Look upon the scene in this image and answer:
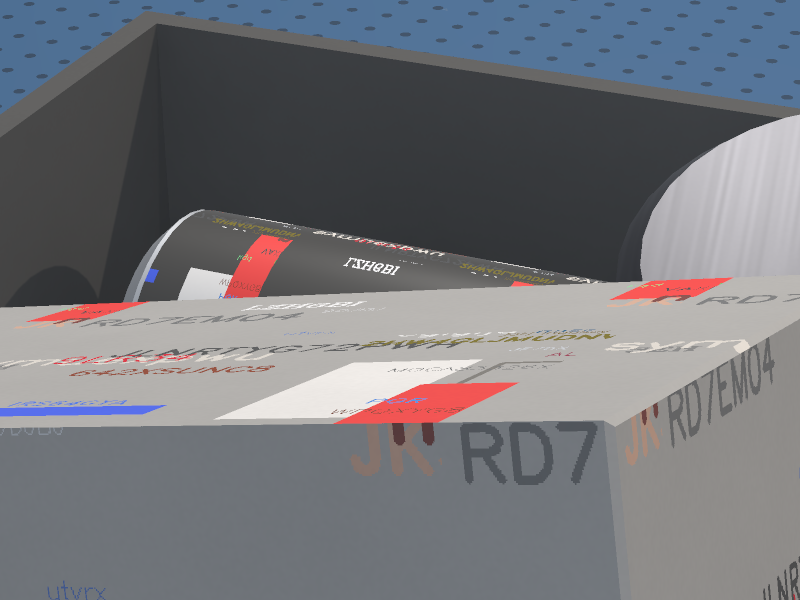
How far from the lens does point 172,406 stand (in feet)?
0.844

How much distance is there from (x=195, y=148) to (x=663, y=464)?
0.901 ft

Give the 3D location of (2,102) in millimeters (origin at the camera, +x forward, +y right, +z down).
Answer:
(639, -109, -54)

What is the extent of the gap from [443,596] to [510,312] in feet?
0.247

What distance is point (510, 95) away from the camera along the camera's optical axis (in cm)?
45.9

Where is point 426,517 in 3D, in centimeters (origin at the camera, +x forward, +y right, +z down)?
(23.3, 0.3, 2.2)

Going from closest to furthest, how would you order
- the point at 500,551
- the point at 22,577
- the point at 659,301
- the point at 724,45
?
the point at 500,551 → the point at 22,577 → the point at 659,301 → the point at 724,45

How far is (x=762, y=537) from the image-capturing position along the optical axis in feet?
0.859

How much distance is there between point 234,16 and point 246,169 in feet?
0.686

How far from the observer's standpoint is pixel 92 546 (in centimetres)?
25.2

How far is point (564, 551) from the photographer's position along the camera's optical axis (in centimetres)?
22.7

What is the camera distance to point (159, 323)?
329 mm

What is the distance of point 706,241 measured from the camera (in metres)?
0.369

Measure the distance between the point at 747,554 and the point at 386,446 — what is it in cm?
4.8

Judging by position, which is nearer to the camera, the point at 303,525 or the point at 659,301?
the point at 303,525

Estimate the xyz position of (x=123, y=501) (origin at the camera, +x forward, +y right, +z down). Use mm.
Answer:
(249, -30, 22)

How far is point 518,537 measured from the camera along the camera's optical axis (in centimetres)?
22.9

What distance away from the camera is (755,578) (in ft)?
0.851

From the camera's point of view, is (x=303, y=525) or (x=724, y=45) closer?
(x=303, y=525)

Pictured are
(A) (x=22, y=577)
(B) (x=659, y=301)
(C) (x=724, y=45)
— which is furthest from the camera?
(C) (x=724, y=45)

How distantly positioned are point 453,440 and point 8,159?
0.227m

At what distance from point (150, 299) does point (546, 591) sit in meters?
0.215

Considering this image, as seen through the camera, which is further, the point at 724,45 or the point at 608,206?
the point at 724,45
